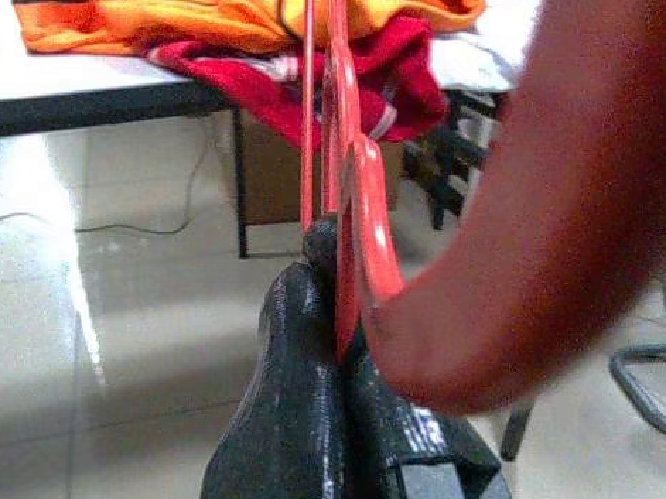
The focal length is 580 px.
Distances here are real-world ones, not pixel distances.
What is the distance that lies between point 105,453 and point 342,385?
99.4cm

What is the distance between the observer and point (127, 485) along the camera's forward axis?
0.88 metres

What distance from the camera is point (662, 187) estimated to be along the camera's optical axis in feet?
0.19

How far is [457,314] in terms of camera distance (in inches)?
2.47

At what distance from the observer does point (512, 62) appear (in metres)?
0.51

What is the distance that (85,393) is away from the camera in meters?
1.03

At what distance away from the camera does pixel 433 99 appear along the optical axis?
1.458 feet

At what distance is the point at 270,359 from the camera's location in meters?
0.07

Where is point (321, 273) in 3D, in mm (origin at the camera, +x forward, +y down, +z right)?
(90, 4, -2)

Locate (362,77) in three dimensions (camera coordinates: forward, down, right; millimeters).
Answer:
(427, -125, 21)

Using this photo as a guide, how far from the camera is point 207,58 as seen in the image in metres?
0.43

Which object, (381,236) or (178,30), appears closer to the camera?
(381,236)

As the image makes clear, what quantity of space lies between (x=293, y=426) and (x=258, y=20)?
41.2 cm

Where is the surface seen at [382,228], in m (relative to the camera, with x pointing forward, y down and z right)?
(0.071, -0.003, 0.006)

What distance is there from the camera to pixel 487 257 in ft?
0.21

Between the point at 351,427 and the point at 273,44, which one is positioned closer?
the point at 351,427

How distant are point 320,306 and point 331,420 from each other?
0.02 metres

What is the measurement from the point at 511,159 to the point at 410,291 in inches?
0.70

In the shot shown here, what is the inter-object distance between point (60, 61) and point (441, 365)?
1.560 feet

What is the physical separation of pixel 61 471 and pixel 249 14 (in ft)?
2.62
